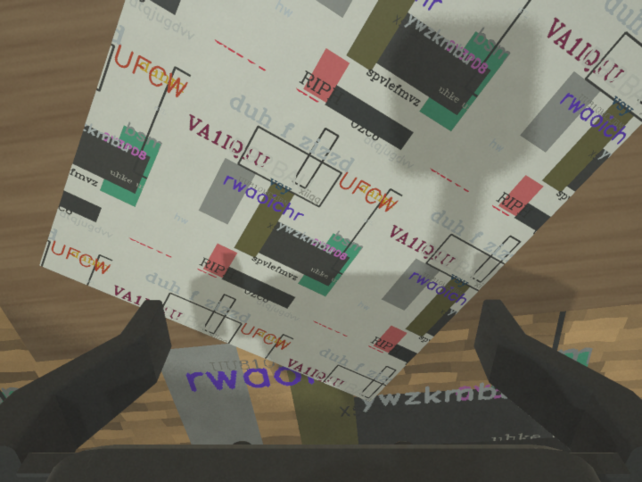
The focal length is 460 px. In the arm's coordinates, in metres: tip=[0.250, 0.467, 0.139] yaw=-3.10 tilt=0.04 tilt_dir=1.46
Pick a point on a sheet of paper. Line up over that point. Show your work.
Sheet of paper: pixel (337, 163)
Spot straight below the gripper: (323, 218)
Offset right in the picture ≈ 0.007 m
Offset up in the picture ≈ 0.029 m
Picture right, in the arm's axes = (cos(yaw), sin(yaw)) = (cos(-3.10), sin(-3.10)) = (-0.999, -0.042)
Picture up, in the arm's axes = (-sin(yaw), cos(yaw)) = (0.042, -0.999)
Move = offset right * picture right + offset up * picture up = 0.007 * (-0.999, -0.042) + 0.029 * (0.042, -0.999) = (-0.006, -0.029) m
New position = tip + move = (0.250, 0.467) + (-0.006, -0.029) = (0.244, 0.438) m
Distance to move = sqrt((-0.006)^2 + (-0.029)^2) = 0.030 m
Lined up before the move (within 0.02 m)? 0.030 >= 0.02, so no
